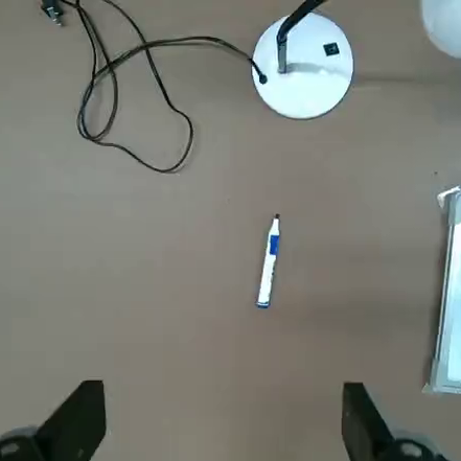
Right now, the marker is forty-four centimetres from the gripper tips.
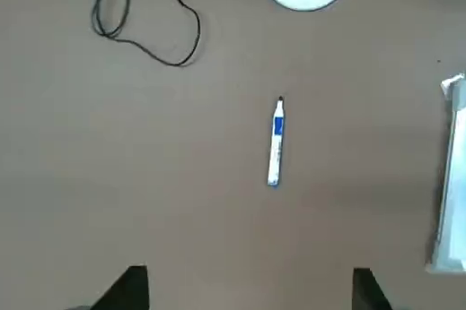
Right now, the marker is thirty-nine centimetres from the gripper tips.
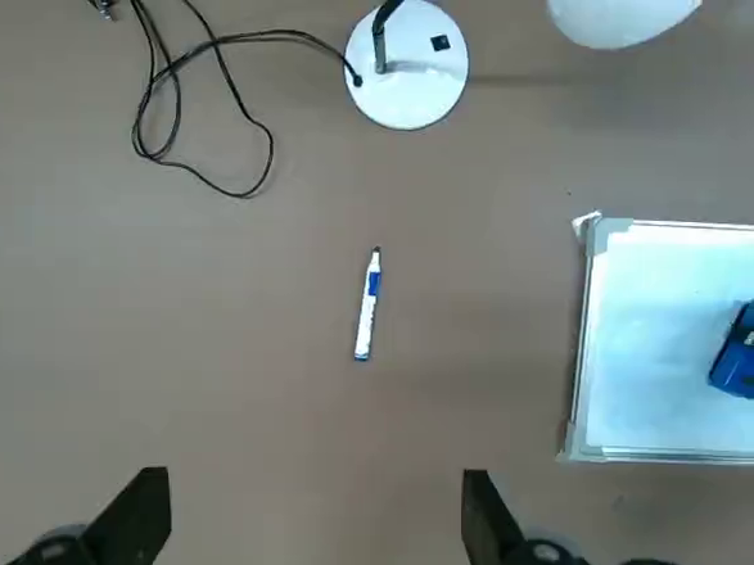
Right now, the marker is forty-five centimetres from the gripper tips.
